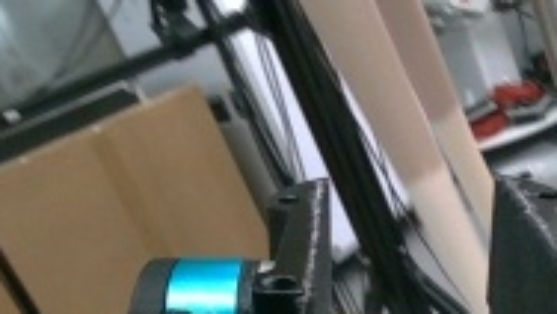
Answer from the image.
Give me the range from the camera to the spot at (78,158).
Close to 193.8 centimetres.
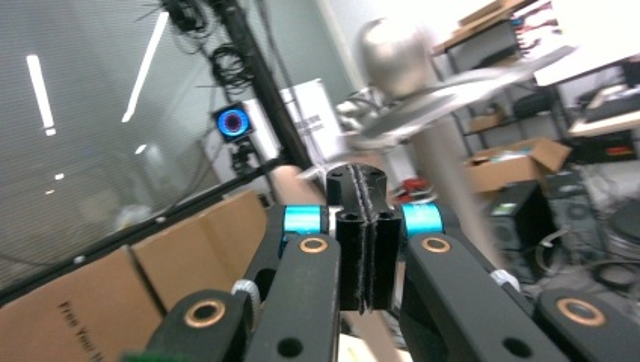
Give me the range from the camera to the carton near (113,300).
Close to 157.7 centimetres.
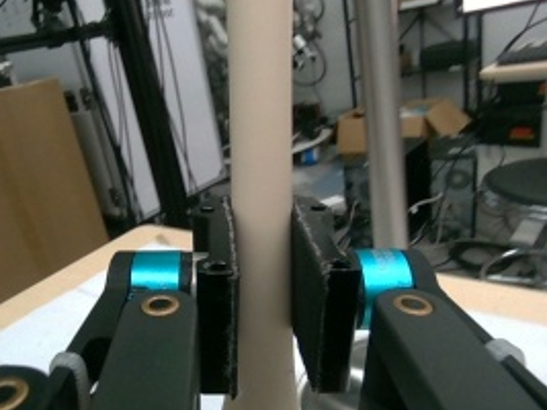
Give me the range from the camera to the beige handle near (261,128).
Close to 9.3 centimetres.
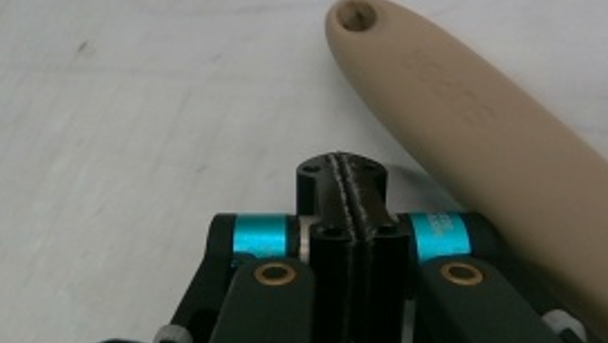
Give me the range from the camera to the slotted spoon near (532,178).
Close to 7.5 centimetres.
